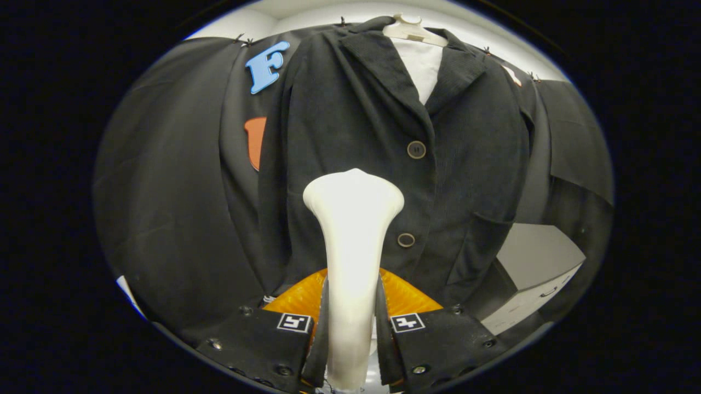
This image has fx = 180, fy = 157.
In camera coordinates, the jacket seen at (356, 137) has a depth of 0.201 m.
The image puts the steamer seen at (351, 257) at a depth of 0.114 m.
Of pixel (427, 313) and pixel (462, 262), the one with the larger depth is pixel (462, 262).
